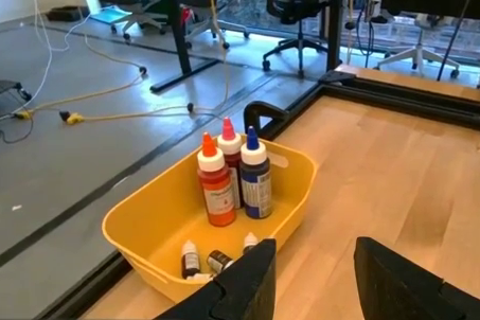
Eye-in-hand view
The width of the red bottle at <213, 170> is 3.3 centimeters.
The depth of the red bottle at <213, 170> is 37.1 centimeters.
